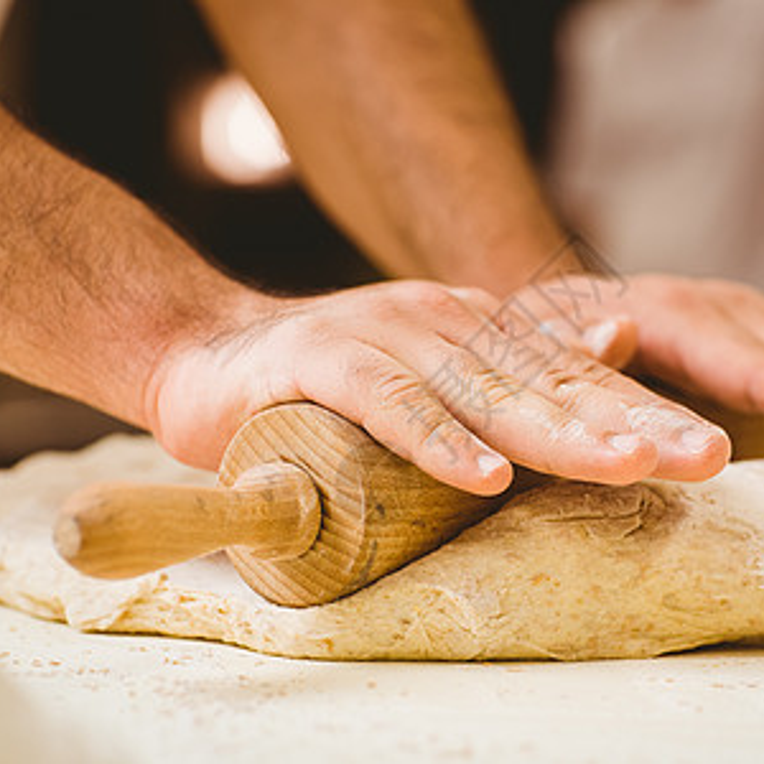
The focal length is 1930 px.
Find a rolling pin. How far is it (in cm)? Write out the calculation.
Location: (278, 510)
Endpoints: (54, 530), (502, 500)
Span in the image = √((502 − 54)² + (530 − 500)²) = 449 px
Actual span ≈ 14.1 cm
Distance = focal length × actual span ÷ span in the image = 1930 × 14.1 ÷ 449 = 60.6 cm
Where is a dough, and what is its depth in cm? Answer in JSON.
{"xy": [505, 574], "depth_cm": 62.1}
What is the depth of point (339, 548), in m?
0.610
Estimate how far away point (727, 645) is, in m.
0.658
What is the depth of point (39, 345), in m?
0.660
